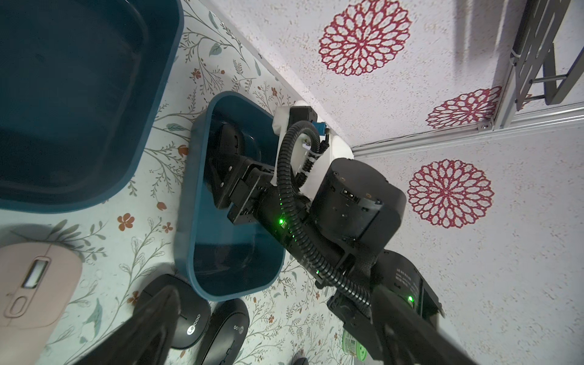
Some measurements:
If x-coordinates increased from the right edge toward the left edge, would the white mouse located at x=39, y=268 have a higher x-coordinate than the black mice located at x=195, y=309?
yes
Stitching this image onto the right end of a panorama, would the white mouse located at x=39, y=268 sit nearer the stitch line than the far edge?
yes
Does the black mice located at x=195, y=309 appear somewhere other than right of the photo's centre?
yes
